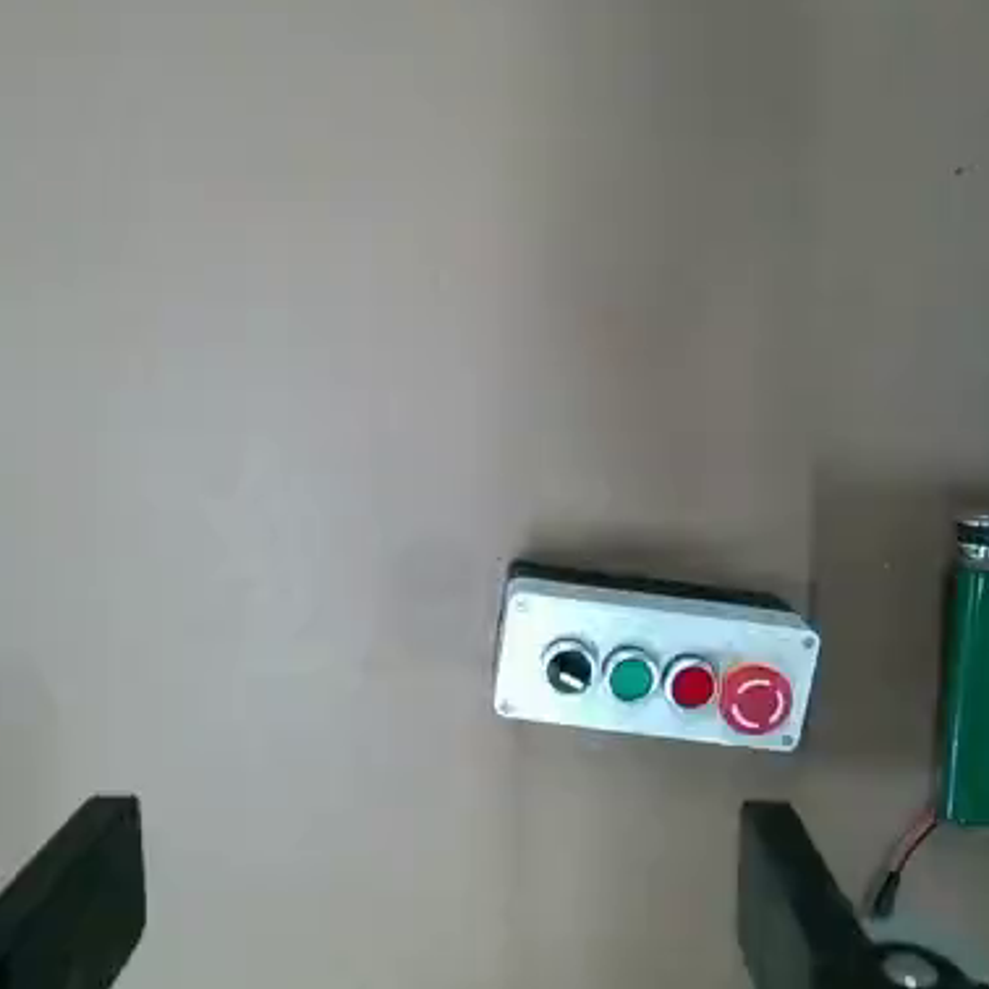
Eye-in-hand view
Relative to the gripper, the green button near (634, 676) is on the right.
